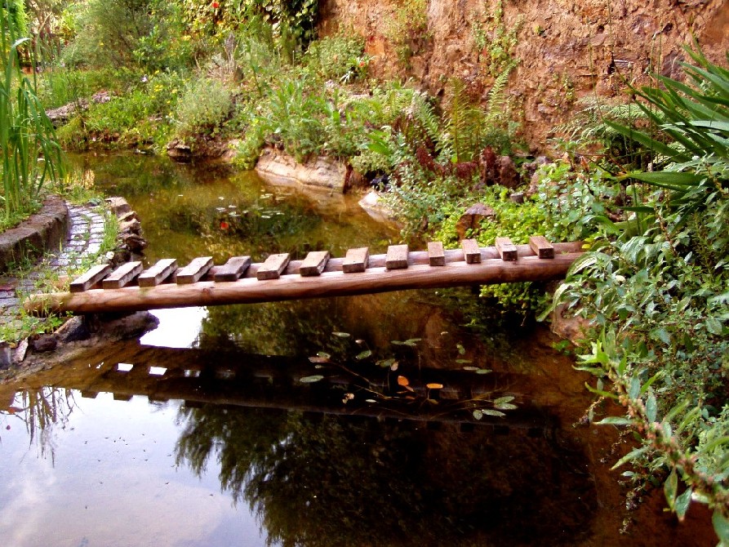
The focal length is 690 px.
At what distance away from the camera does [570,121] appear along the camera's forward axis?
6.62m

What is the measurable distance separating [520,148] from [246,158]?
493cm

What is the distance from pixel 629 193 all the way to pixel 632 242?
0.87 m

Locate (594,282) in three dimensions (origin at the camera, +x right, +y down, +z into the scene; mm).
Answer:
(1316, 49, 3955)

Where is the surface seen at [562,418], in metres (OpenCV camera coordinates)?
(1.08, 0.79, 3.79)

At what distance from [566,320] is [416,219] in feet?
7.68

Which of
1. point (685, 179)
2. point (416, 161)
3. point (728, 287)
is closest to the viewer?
point (728, 287)

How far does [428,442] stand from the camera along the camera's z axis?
365 centimetres

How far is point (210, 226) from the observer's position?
25.8 ft

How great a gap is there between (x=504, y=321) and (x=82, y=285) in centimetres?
300

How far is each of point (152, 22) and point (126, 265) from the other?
469 inches

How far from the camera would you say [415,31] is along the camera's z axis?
10031 millimetres

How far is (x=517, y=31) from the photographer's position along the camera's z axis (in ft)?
25.4

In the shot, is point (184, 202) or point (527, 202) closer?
point (527, 202)

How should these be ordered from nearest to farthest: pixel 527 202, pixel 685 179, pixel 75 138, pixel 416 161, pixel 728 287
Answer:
pixel 728 287 < pixel 685 179 < pixel 527 202 < pixel 416 161 < pixel 75 138

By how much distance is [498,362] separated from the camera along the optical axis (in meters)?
4.51

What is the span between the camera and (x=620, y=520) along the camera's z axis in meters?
2.93

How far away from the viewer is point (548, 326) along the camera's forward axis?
16.3 feet

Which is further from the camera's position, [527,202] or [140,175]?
[140,175]

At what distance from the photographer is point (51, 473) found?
3516 mm

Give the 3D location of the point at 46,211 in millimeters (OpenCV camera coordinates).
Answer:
(-2788, -547, 6059)

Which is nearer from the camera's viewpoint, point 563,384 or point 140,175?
point 563,384

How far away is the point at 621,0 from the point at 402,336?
369 centimetres
